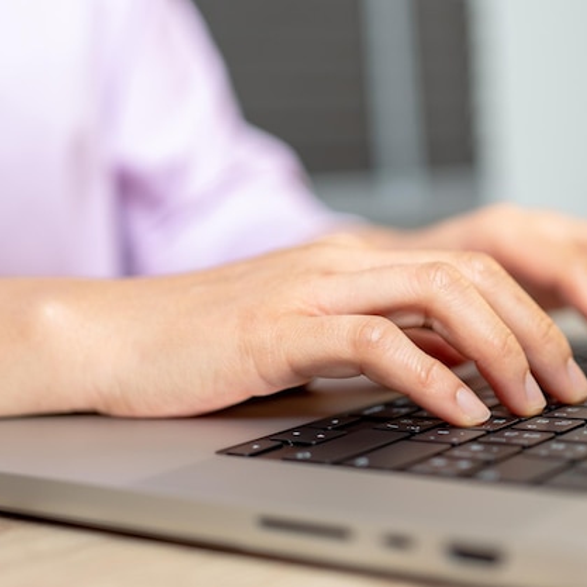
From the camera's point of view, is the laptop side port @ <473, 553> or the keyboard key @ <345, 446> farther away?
the keyboard key
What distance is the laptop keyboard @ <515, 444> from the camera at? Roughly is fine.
56 cm
